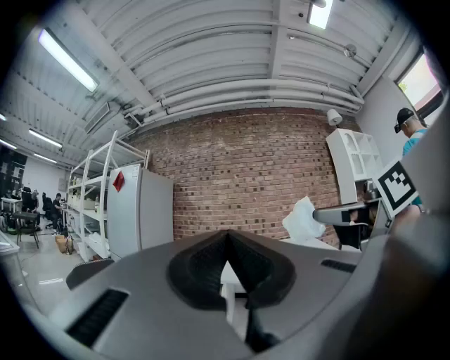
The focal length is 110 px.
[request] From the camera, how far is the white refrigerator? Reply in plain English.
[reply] The distance between the camera and the white refrigerator comes out to 0.693 m.
